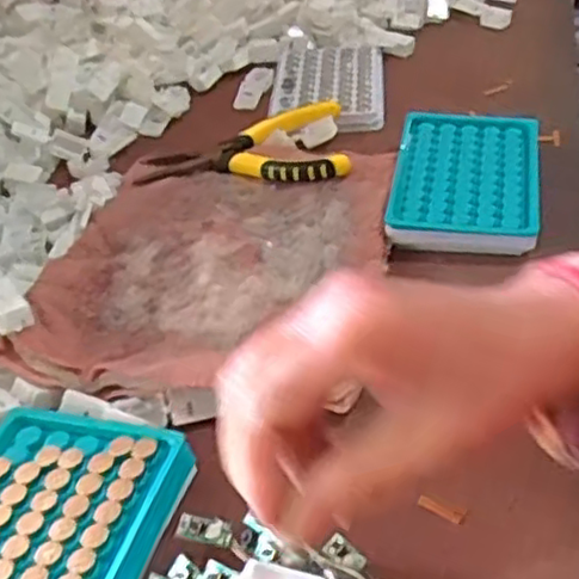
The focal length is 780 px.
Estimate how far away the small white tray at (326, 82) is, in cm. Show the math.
Edge pixels: (271, 89), (384, 89)
Actual size across the line of sight ≈ 9.5 cm
Apparent size = 384 - 271 = 113 px
Depth = focal length × actual size / apparent size = 780 × 9.5 / 113 = 65.6 cm
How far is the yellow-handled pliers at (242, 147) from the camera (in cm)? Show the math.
Edge pixels: (134, 183), (339, 106)
Actual size across the line of sight ≈ 16.1 cm
Apparent size = √((339 - 134)² + (183 - 106)²) = 219 px
Depth = focal length × actual size / apparent size = 780 × 16.1 / 219 = 57.3 cm
